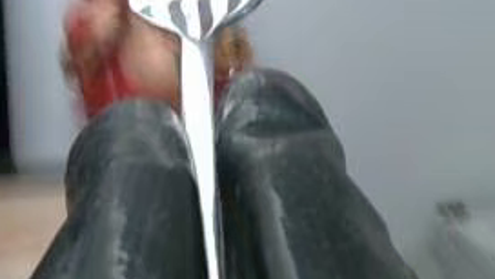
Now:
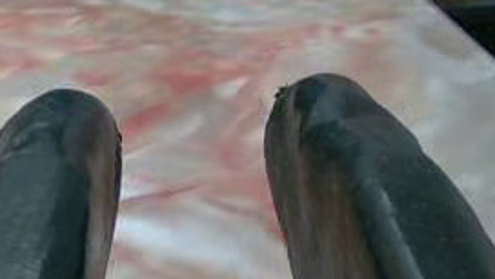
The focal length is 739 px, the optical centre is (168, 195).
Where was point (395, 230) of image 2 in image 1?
on the gripper
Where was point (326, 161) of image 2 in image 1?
on the gripper
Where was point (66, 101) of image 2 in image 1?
on the gripper
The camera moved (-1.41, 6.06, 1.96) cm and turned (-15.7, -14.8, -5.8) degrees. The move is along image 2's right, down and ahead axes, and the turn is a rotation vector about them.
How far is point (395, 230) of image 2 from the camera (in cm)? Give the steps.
Same point in image 1: it moves with the camera, so can't triangulate
Depth ≈ 6.6 cm
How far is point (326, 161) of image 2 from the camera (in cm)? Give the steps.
Same point in image 1: it moves with the camera, so can't triangulate
Depth ≈ 7.8 cm
